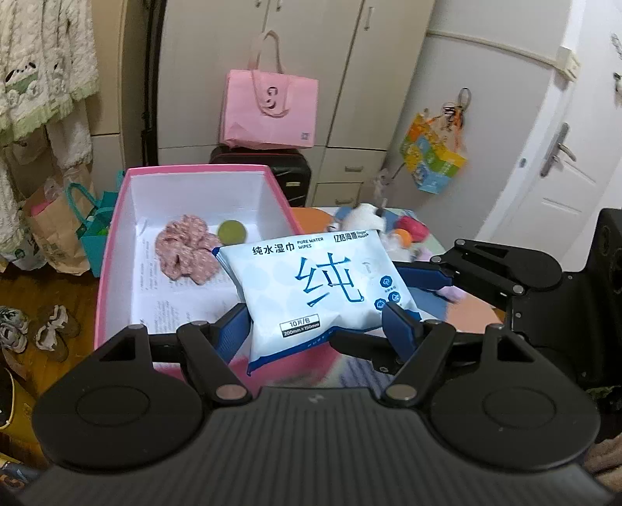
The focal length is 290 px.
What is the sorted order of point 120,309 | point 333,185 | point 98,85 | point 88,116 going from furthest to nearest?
point 333,185
point 88,116
point 98,85
point 120,309

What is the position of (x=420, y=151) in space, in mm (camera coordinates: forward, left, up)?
(1006, -401, 331)

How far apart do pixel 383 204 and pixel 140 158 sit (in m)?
1.16

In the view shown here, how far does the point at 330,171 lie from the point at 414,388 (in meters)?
1.30

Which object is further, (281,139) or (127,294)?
(281,139)

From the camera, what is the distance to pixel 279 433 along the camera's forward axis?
0.05 metres

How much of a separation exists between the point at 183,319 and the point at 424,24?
1.35m

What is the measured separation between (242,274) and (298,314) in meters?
0.04

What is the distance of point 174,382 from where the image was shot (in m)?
0.06

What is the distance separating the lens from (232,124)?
85.5 centimetres

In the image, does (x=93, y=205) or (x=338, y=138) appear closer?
(x=93, y=205)

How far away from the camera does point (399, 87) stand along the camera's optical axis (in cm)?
112.3

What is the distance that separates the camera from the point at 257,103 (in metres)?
0.87

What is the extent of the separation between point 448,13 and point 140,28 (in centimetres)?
126.5

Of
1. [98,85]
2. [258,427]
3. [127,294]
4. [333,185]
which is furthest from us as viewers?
[333,185]

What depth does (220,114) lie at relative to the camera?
3.070ft

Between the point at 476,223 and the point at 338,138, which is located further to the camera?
the point at 338,138

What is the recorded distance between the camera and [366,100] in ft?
3.66

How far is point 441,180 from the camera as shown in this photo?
0.98m

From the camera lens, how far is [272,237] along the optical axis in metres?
0.39

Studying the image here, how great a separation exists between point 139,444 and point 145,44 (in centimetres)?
132.2

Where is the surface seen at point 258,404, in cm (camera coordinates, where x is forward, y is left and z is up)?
(5.4, 1.2, -3.5)

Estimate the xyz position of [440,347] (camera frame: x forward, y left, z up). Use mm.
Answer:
(80, -39, -33)
